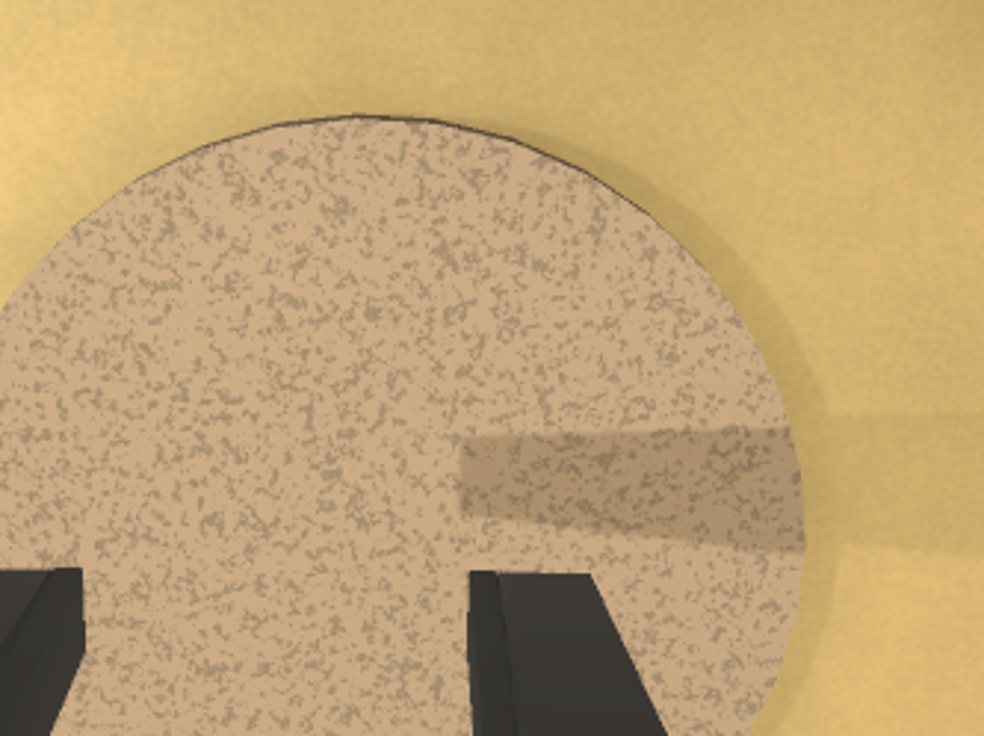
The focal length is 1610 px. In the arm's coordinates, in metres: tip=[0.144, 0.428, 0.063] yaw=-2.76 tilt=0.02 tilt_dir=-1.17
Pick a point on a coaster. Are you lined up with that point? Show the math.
Coaster: at (341, 489)
Where the gripper would land: (304, 467)
Offset right in the image ≈ 0.003 m
Offset up in the image ≈ -0.002 m
Image right, in the arm's axes = (cos(yaw), sin(yaw)) = (cos(-2.76), sin(-2.76)) = (-0.928, -0.372)
Image up, in the arm's axes = (-sin(yaw), cos(yaw)) = (0.372, -0.928)
Move = offset right * image right + offset up * image up = 0.003 * (-0.928, -0.372) + (-0.002) * (0.372, -0.928) = (-0.004, 0.001) m
New position = tip + move = (0.144, 0.428) + (-0.004, 0.001) = (0.140, 0.429) m
Length of the move = sqrt((-0.004)^2 + 0.001^2) = 0.004 m
Lined up (within 0.02 m)? 0.004 < 0.02, so yes
